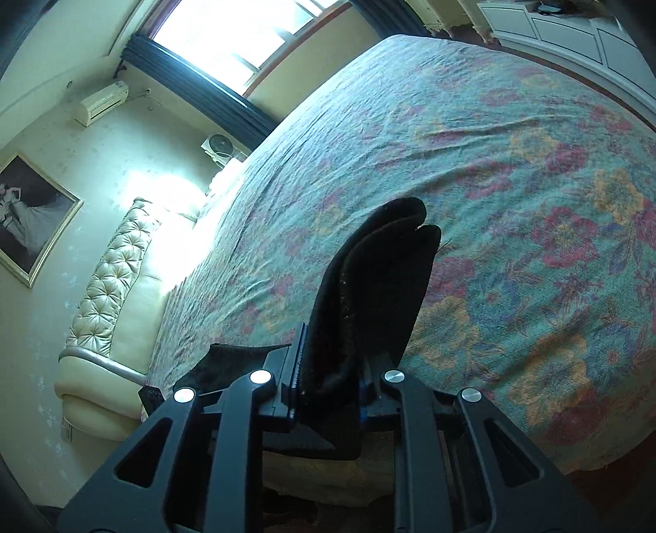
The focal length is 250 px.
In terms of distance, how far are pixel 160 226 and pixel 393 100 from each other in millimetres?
1767

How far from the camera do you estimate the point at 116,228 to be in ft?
4.85

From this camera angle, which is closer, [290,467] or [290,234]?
[290,467]

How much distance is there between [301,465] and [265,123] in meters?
3.26

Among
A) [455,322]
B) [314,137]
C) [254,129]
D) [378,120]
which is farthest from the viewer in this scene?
[254,129]

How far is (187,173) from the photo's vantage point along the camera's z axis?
2.23 m

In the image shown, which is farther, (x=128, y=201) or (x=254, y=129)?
(x=254, y=129)

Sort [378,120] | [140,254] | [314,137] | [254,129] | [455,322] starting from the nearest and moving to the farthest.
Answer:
[455,322] → [378,120] → [314,137] → [140,254] → [254,129]

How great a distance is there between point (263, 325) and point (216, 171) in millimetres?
2632

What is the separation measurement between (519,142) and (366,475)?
0.50 meters

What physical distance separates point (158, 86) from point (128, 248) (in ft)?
8.19

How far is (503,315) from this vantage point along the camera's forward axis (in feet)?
0.69

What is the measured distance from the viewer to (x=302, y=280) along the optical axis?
480 millimetres

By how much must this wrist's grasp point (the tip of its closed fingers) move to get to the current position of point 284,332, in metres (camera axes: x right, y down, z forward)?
(-0.082, 0.084, 0.315)

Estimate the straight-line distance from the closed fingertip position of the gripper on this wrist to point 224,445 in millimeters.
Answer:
88

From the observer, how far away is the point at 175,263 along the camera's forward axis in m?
1.51

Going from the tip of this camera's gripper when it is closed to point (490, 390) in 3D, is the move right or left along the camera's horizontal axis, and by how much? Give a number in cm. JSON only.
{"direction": "right", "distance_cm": 15.2}

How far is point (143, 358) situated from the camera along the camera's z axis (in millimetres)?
1078

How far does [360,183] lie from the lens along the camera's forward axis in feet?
1.62

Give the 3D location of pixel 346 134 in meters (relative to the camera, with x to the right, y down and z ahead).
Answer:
(0.052, -0.377, 0.656)

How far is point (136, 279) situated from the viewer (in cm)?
128.4

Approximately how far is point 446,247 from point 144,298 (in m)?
1.64

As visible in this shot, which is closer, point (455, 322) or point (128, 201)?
point (455, 322)

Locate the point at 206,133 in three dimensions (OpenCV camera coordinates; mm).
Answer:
(-1616, -1760, 2726)

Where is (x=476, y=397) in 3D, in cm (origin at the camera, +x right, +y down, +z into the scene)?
(4.6, 4.1, 6.1)

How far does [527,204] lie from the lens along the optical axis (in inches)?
9.14

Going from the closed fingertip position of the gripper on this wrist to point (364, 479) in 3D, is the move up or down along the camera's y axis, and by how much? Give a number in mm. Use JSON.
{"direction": "down", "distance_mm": 219}
